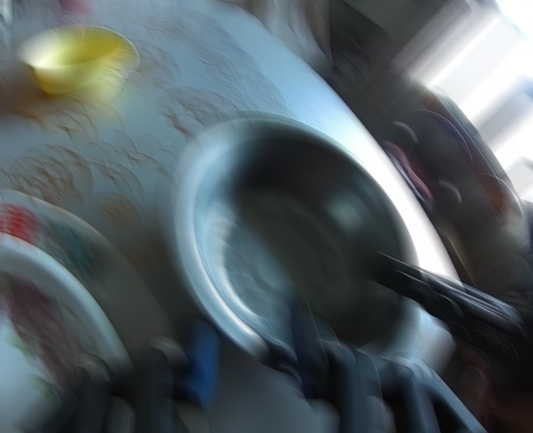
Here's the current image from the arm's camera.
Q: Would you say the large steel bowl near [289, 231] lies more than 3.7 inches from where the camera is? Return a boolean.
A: True
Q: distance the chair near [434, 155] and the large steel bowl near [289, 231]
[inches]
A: 82 inches.
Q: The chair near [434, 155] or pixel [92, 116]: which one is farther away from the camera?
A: The chair near [434, 155].
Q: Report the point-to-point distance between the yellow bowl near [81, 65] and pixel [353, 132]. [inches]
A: 17 inches.
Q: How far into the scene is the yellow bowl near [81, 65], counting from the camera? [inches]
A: 8 inches.
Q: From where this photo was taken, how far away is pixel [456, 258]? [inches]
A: 57 inches.
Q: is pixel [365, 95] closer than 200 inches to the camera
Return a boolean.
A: True
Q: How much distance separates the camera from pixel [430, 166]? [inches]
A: 69 inches.
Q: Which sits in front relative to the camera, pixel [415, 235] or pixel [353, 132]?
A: Pixel [415, 235].
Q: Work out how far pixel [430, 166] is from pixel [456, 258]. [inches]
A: 30 inches.
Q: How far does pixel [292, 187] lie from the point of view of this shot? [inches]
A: 8 inches.
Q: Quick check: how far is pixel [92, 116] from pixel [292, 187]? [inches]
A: 8 inches.
